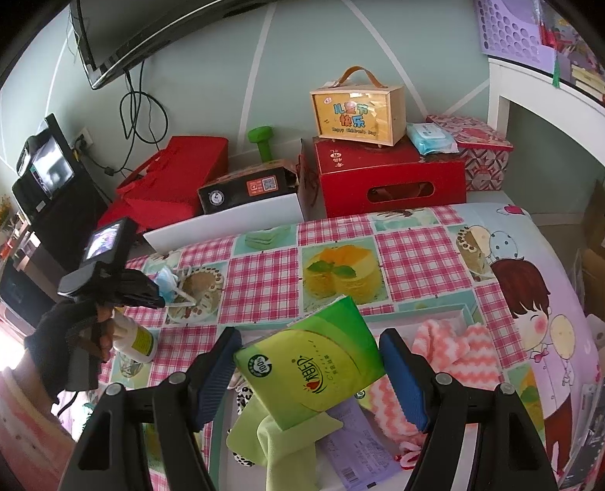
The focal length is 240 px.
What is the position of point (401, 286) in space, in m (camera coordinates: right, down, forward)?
(0.132, 0.053, 0.297)

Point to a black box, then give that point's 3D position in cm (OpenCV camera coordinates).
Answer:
(245, 188), at (-11.0, -11.3, 44.8)

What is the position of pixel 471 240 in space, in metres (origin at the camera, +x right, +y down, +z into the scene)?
(0.273, -0.015, 0.316)

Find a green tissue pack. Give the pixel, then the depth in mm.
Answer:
(311, 366), 97 mm

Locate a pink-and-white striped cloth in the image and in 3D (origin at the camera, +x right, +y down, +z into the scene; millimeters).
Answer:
(454, 345), at (146, 92, 179)

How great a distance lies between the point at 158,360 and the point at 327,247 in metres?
0.331

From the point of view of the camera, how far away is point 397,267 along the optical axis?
31.8cm

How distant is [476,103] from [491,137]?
180mm

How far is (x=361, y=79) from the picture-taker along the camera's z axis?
0.498 metres

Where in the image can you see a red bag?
[168, 180]

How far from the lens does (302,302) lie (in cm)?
31.5

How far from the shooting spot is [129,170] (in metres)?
0.684

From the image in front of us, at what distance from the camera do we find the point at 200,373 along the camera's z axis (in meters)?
0.076

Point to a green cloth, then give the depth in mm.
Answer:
(272, 440), 135 mm

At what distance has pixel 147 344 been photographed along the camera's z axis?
29.0 cm

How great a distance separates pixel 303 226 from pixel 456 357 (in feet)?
1.043

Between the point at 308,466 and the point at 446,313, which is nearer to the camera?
the point at 308,466

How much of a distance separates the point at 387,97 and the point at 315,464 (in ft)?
1.917

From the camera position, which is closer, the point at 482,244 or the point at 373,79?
the point at 482,244

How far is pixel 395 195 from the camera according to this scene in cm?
46.4

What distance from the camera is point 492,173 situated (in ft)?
1.532

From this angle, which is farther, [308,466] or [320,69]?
[320,69]

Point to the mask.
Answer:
[166,283]
